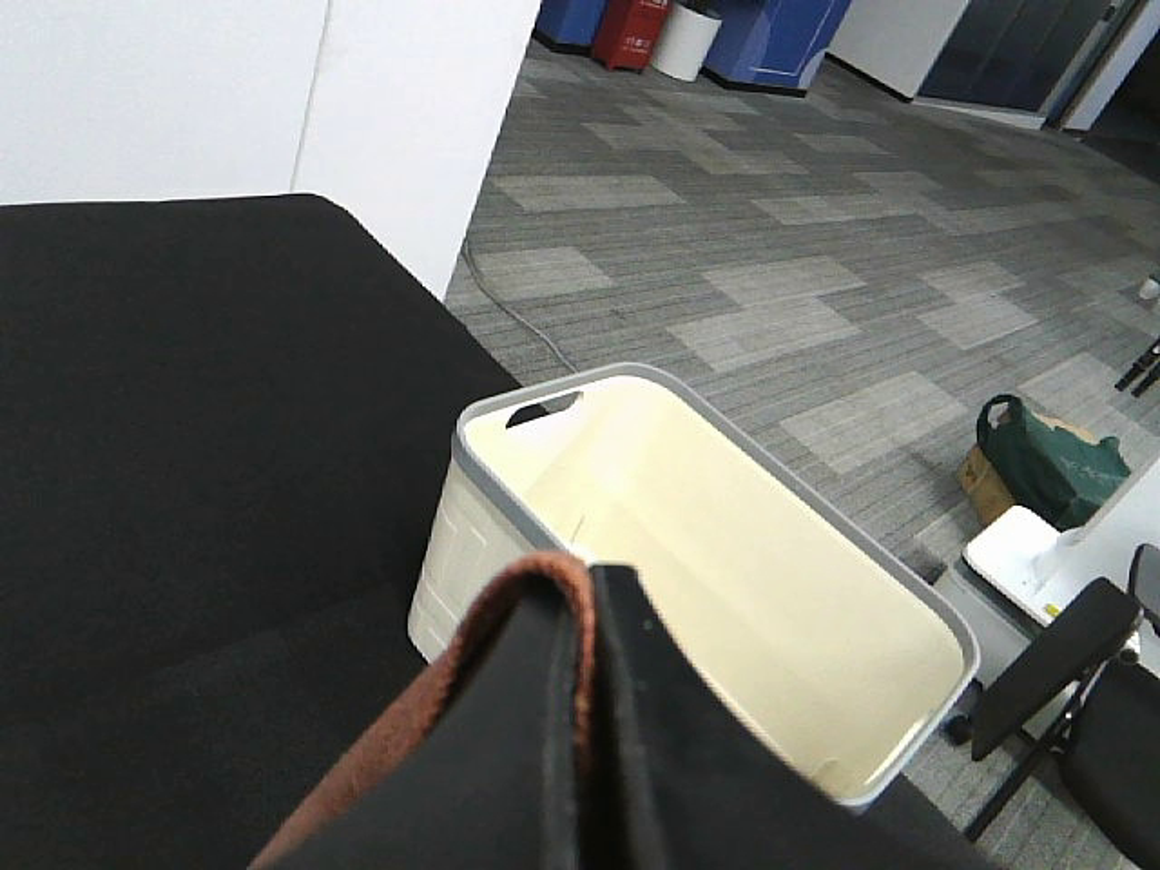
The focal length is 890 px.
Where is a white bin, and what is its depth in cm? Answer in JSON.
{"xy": [827, 647], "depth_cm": 71.9}
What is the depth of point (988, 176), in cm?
604.6
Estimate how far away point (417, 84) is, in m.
1.316
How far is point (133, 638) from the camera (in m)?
0.642
